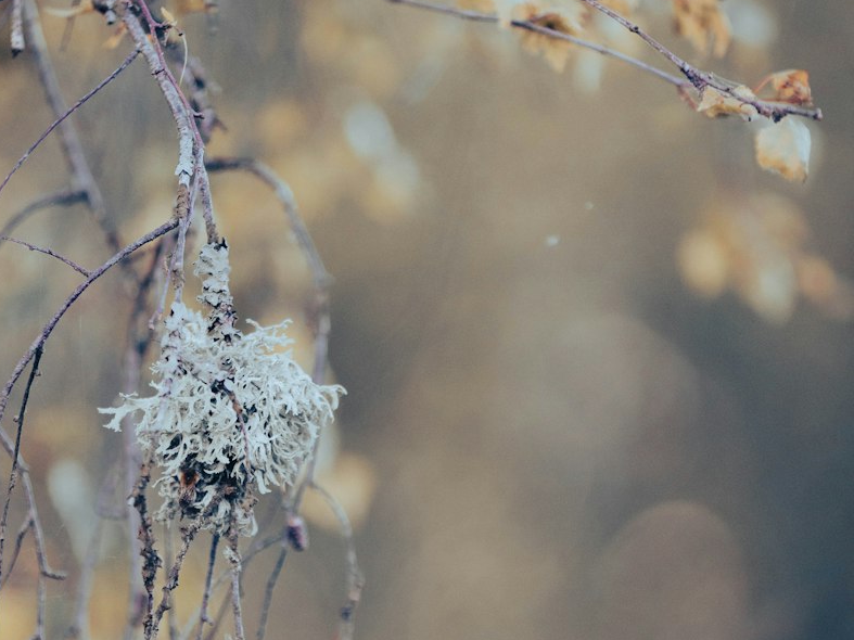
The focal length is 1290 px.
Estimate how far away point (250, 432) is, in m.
0.323
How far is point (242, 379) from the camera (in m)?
0.323
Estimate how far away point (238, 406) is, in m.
0.311
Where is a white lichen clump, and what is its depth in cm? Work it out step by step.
Location: (225, 408)
Edges: (221, 242), (225, 532)
Apparent span = √((225 - 221)² + (532 - 242)²) = 290 px
Physical span ≈ 7.3 cm
Distance = focal length × physical span / apparent span = 1290 × 7.3 / 290 = 32.5 cm
